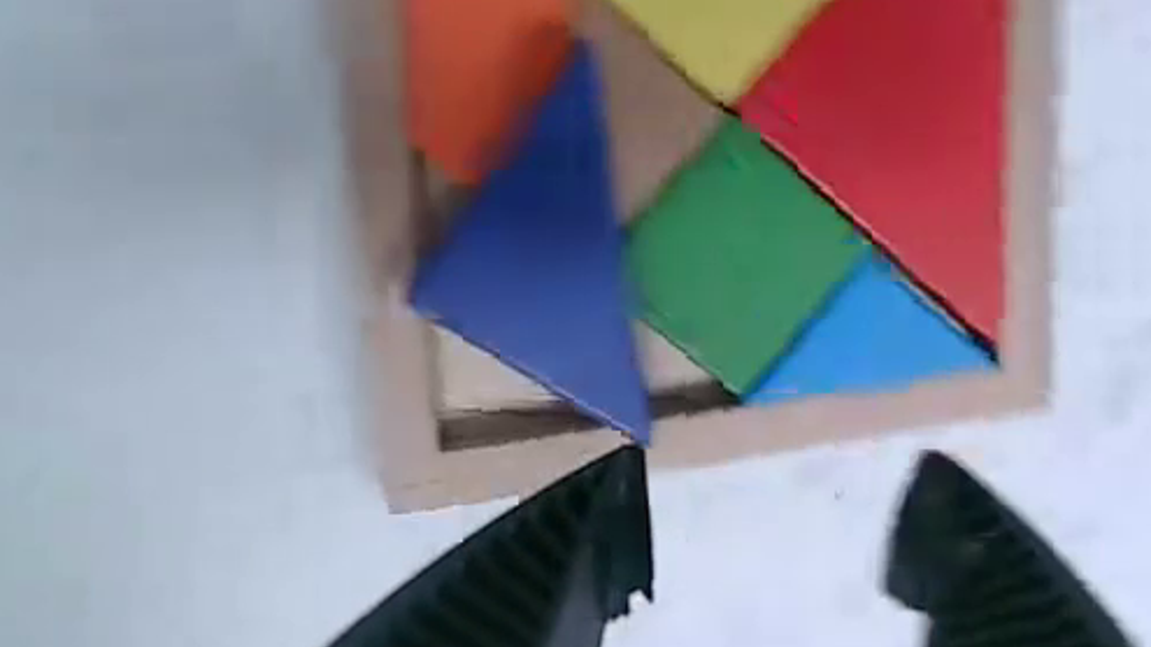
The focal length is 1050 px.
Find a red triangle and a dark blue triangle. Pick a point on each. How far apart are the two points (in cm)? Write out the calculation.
Red triangle: at (919, 87), depth ≈ 16.9 cm
Dark blue triangle: at (538, 238), depth ≈ 16.5 cm
Offset across the image ≈ 6.6 cm
Depth offset = 16.9 − 16.5 = 0.4 cm
Total distance = √(offset across the image² + depth offset²) = √(6.6² + 0.4²) = 6.6 cm
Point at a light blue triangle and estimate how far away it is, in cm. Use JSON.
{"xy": [873, 343], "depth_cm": 18.2}
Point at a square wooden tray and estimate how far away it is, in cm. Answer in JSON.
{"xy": [710, 438], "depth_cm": 17.7}
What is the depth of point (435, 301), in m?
0.165
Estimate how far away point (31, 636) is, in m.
0.173
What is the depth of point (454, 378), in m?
0.171
